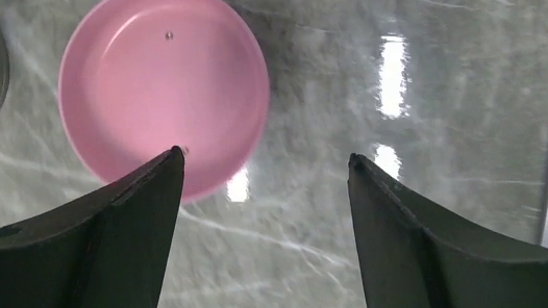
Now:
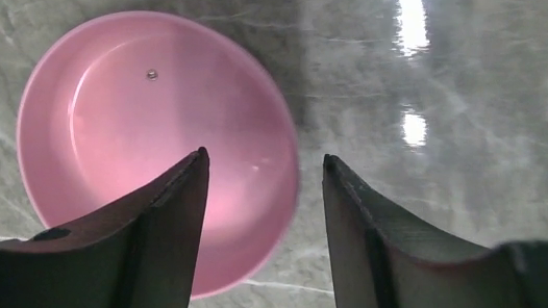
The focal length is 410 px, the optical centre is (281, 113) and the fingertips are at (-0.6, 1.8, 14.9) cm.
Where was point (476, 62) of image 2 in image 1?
[405, 57]
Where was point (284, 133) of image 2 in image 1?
[262, 95]
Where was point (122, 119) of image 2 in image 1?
[139, 68]
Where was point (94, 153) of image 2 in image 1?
[112, 93]
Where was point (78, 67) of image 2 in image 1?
[114, 23]
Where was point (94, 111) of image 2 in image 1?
[119, 60]
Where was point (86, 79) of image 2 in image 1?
[119, 33]
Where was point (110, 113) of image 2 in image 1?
[131, 63]
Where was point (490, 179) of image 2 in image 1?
[414, 153]
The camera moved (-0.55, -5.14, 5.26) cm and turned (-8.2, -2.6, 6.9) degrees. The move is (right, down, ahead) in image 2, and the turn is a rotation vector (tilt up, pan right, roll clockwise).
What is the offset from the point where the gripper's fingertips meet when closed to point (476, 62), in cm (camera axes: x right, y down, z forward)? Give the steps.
In image 1: (405, 57)
Lens distortion: small
With the camera's turn undone = (405, 57) rotated by (8.2, 2.6, -6.9) degrees = (418, -22)
Shift in y = -22 - 62 = -84 px
Pixels from centre = -22 - 113 = -135 px
Depth = (focal length · move down - pixels from centre · move ahead) / shift = (410 · (-5.14) - (-135) · 5.26) / (-84) = (-2107.4 - (-710.1)) / (-84) = -1397.3 / (-84) = 16.6 cm
Right of the camera = (x - centre x) · depth / focal length = (476 - 281) · 16.6 / 410 = 7.9 cm
Down from the camera = (y - centre y) · depth / focal length = (62 - 113) · 16.6 / 410 = -2.1 cm
Offset = (right, down, depth) - fingertips = (7.9, -2.1, 16.6) - (-0.6, 1.8, 14.9) = (8.5, -3.9, 1.7) cm
Would closing now pinch that exact spot? no
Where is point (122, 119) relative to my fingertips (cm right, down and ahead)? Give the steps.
In image 1: (139, 68)
Lens distortion: small
With the camera's turn undone = (139, 68) rotated by (8.2, 2.6, -6.9) degrees = (149, 25)
Shift in y = 25 - 119 = -94 px
Pixels from centre = 25 - 113 = -88 px
Depth = (focal length · move down - pixels from centre · move ahead) / shift = (410 · (-5.14) - (-88) · 5.26) / (-94) = (-2107.4 - (-462.88)) / (-94) = -1644.52 / (-94) = 17.5 cm
Right of the camera = (x - centre x) · depth / focal length = (122 - 281) · 17.5 / 410 = -6.8 cm
Down from the camera = (y - centre y) · depth / focal length = (119 - 113) · 17.5 / 410 = 0.3 cm
Offset = (right, down, depth) - fingertips = (-6.8, 0.3, 17.5) - (-0.6, 1.8, 14.9) = (-6.2, -1.5, 2.6) cm
Would closing now pinch that exact spot? no
